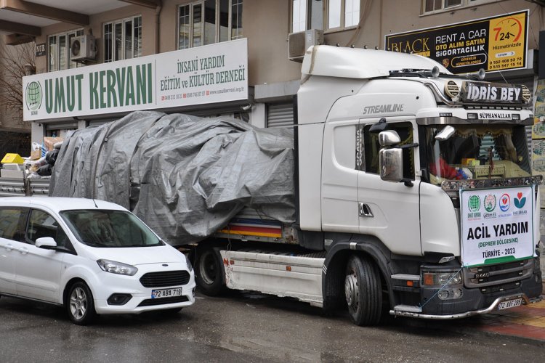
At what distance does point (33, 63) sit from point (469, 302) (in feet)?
82.8

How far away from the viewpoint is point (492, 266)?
7770 mm

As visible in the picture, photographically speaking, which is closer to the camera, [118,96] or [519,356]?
[519,356]

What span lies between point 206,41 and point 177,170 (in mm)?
7546

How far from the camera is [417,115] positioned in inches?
300

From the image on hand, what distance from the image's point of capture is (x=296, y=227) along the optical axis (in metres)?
9.20

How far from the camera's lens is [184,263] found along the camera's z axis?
29.1ft

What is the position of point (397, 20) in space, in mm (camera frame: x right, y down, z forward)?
(2475, -3196, 13133)

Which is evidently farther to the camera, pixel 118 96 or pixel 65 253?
pixel 118 96

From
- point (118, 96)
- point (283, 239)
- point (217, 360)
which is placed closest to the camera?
point (217, 360)

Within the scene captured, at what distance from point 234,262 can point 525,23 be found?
6.20 m

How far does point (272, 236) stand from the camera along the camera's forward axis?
31.7ft

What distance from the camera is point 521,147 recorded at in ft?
27.5

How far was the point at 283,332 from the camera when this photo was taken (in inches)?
320

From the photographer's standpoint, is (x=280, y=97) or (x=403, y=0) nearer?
(x=403, y=0)

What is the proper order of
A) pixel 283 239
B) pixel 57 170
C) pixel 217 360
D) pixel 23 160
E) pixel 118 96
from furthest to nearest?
pixel 118 96, pixel 23 160, pixel 57 170, pixel 283 239, pixel 217 360

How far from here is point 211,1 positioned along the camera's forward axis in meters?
17.5

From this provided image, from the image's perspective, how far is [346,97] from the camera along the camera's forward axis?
8586 mm

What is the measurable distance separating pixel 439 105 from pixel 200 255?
4.98 m

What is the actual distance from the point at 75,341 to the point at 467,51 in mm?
8213

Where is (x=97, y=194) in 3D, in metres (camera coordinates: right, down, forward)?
(-3.12, 0.23, 11.76)

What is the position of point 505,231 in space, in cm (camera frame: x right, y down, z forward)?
(279, 60, 793)
